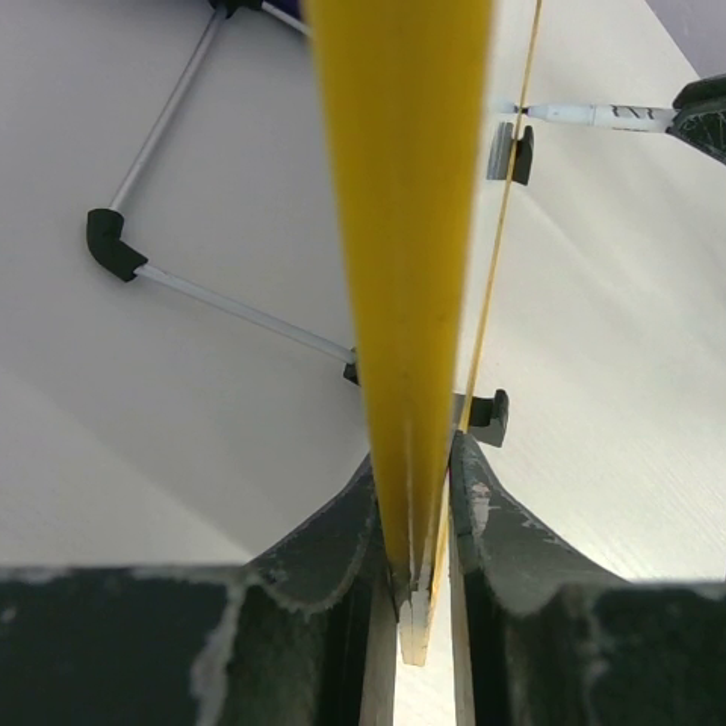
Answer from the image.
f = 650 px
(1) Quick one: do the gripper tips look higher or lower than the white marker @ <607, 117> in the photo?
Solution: Lower
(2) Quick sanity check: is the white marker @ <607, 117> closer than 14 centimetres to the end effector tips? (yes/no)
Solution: No
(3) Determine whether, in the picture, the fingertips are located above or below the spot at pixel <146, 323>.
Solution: Below
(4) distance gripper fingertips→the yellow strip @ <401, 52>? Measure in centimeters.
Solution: ~11.6 centimetres
